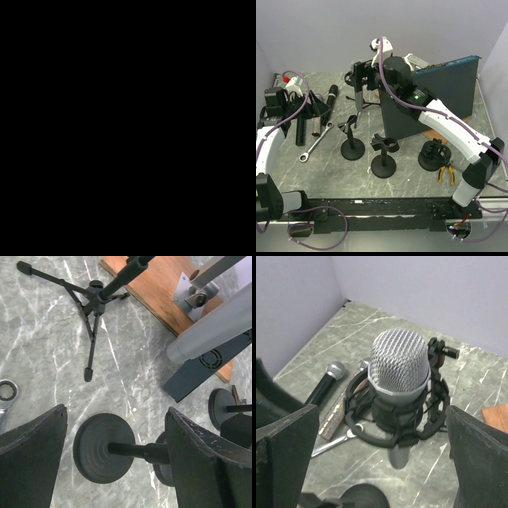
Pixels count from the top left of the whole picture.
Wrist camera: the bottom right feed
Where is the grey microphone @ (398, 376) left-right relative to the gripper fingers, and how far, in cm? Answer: That's 1.1 centimetres to the right.
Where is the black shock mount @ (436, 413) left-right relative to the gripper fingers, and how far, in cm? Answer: From here, 4.7 centimetres to the right.
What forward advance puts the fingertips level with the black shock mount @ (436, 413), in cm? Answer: About 2.6 centimetres along the axis.
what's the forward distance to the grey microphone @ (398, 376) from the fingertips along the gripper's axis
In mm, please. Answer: Something like 23 millimetres.
